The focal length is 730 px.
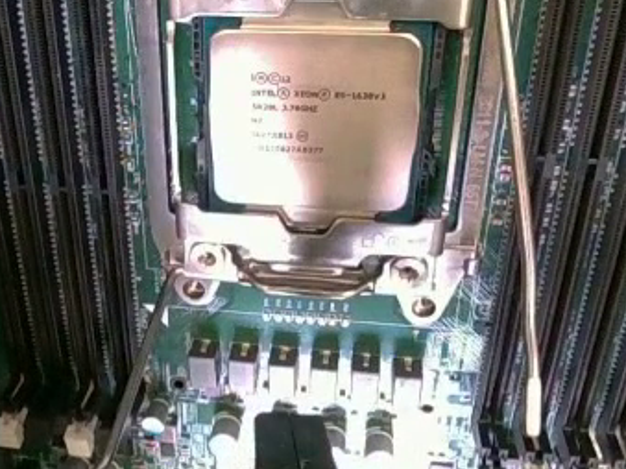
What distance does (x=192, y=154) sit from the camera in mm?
165

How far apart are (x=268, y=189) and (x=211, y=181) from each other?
1.3cm

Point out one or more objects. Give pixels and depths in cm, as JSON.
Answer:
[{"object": "thin lever", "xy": [523, 205], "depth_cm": 16.0}]

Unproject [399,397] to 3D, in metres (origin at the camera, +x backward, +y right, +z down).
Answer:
(-0.187, 0.021, 0.041)

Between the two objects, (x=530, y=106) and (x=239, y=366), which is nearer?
(x=530, y=106)

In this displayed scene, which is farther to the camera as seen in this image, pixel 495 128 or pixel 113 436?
pixel 113 436

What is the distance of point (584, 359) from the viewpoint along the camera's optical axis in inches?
7.10

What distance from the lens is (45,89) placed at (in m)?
0.158

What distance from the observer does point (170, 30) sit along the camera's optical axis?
0.147 metres

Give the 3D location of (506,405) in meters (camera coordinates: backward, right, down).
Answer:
(-0.188, 0.048, 0.043)

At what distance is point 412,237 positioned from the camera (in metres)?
0.163

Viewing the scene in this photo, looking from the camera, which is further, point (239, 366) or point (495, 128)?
point (239, 366)

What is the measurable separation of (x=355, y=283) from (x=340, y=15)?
0.063 meters

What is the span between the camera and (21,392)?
194mm

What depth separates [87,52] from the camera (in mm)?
154

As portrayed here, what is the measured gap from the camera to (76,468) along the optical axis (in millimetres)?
212

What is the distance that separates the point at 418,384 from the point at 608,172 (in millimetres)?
67
